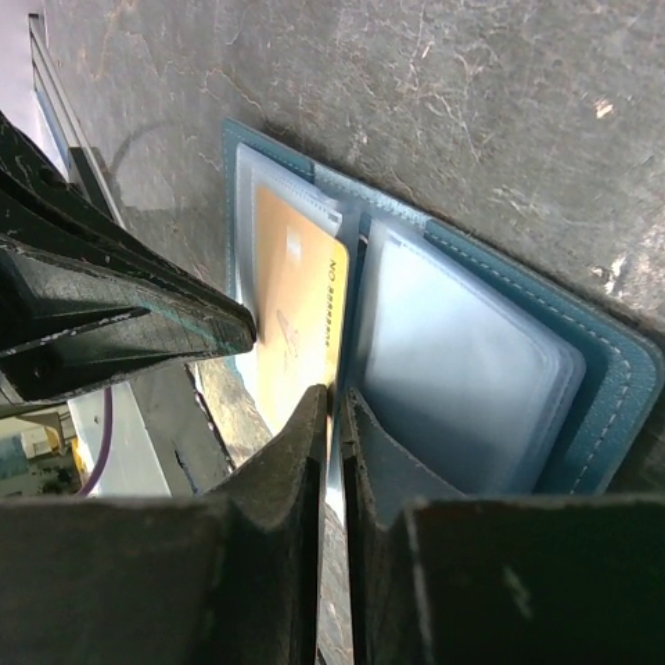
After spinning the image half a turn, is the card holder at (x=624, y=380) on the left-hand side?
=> Yes.
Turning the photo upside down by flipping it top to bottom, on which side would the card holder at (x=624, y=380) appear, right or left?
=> Right.
